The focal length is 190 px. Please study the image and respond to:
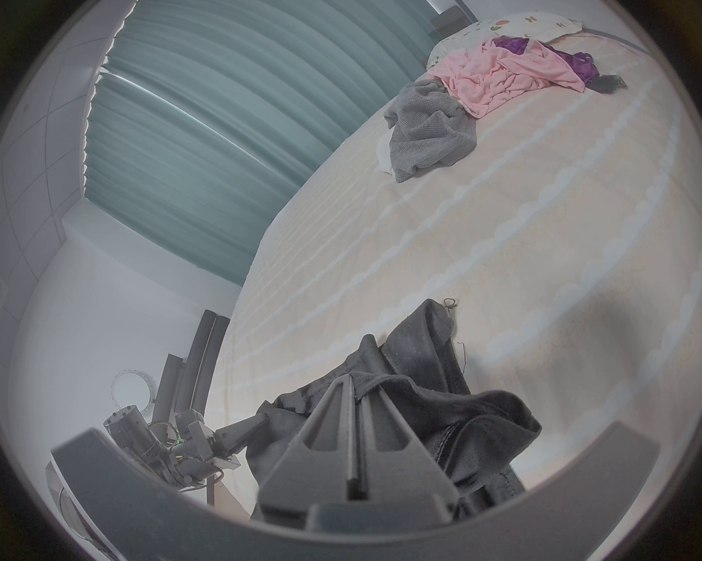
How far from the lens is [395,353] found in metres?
0.14

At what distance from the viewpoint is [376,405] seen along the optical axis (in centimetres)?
6.7

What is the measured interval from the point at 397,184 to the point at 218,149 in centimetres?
165.8

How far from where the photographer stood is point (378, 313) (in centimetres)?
20.4

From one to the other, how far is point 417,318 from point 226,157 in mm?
1812

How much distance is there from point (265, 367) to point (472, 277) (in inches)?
15.07

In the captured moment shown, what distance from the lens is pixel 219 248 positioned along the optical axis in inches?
75.75

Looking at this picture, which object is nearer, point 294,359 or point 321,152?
point 294,359

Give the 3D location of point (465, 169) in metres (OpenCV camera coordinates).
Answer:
(0.145, -0.141, 0.196)

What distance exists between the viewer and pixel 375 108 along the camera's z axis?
104.0cm

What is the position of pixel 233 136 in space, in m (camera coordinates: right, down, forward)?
(-0.874, -1.079, 1.057)

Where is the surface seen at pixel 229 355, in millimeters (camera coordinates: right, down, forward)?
(-450, 276, 601)

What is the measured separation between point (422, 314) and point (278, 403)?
24.2cm

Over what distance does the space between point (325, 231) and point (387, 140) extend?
0.772 feet

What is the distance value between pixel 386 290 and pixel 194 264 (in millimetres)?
2719

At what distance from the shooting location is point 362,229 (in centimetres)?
30.9

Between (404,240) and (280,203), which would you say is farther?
(280,203)

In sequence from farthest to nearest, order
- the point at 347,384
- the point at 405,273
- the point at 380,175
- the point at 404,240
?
the point at 380,175, the point at 404,240, the point at 405,273, the point at 347,384

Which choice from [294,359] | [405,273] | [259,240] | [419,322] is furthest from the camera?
[259,240]

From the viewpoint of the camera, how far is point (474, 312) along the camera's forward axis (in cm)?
13.2

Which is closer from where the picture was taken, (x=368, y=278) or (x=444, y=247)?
(x=444, y=247)

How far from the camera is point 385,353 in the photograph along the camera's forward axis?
153 mm

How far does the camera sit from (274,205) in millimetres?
1619
